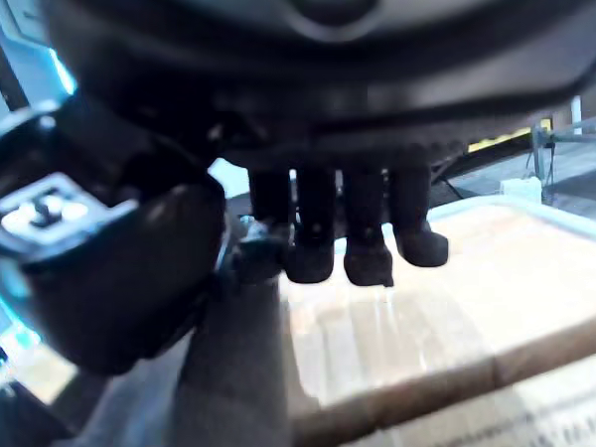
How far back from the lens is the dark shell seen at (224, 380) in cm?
7.5 cm

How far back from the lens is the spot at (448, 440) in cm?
10.0 cm

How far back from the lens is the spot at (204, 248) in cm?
6.8 cm

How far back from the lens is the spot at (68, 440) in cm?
12.2 cm

